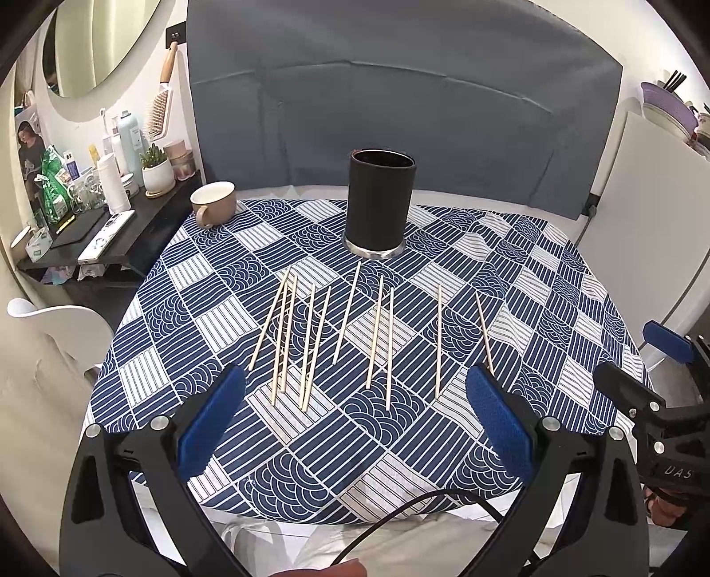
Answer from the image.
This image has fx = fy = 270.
Say the depth of point (506, 336). (Unit: cm) A rough figure will do.
Answer:
That's 36 cm.
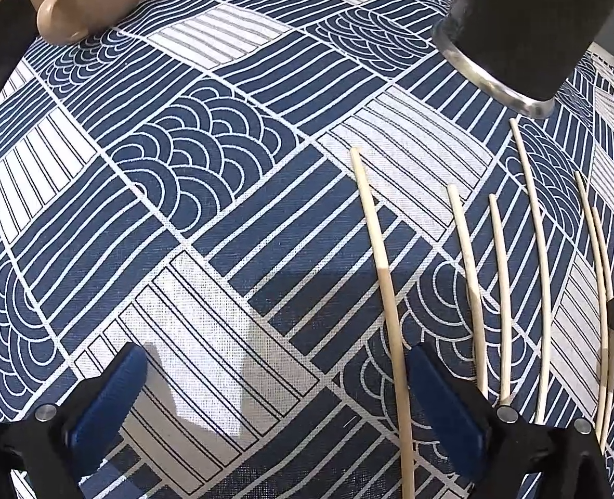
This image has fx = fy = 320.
Say the depth of point (428, 409). (Unit: cm) A rough figure will do.
Answer:
That's 9 cm.
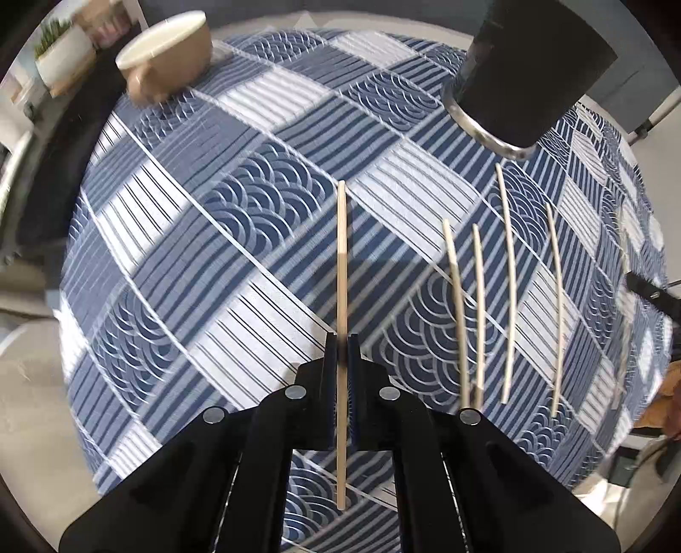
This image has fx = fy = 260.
Say the depth of point (138, 162). (Unit: cm) A rough figure will do.
Answer:
That's 16 cm.
